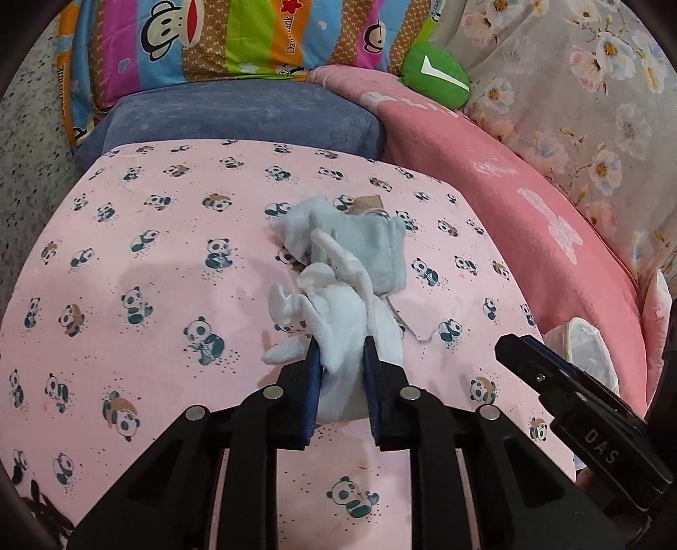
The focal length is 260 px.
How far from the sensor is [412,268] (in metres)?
0.273

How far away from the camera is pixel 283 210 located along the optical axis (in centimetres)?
26.9

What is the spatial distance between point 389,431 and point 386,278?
15.0 centimetres

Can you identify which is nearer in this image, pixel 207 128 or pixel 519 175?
pixel 207 128

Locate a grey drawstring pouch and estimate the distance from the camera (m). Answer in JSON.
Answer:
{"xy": [372, 248], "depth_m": 0.207}

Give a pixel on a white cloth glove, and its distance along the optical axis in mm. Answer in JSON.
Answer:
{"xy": [338, 309], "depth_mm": 122}

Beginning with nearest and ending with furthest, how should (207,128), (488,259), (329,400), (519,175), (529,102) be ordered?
(329,400) < (488,259) < (207,128) < (519,175) < (529,102)

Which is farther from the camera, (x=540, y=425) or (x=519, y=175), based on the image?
(x=519, y=175)

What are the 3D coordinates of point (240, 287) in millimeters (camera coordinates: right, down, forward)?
(-85, 8, 200)

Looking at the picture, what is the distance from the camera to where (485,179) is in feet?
1.515

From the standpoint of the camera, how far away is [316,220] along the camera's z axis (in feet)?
0.678

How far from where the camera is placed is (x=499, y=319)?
268mm

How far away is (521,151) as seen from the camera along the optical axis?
2.780ft

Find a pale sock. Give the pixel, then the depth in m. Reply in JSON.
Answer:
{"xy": [295, 219], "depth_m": 0.211}

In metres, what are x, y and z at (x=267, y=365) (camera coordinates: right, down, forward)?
(-0.054, 0.062, 0.171)

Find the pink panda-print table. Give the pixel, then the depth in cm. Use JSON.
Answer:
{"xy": [148, 262], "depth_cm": 18.4}

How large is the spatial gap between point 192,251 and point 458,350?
262 mm

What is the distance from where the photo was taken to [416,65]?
84.2cm

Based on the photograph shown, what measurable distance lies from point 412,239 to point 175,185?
0.295 metres

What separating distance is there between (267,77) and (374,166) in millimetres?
640

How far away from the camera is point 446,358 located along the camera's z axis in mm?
215
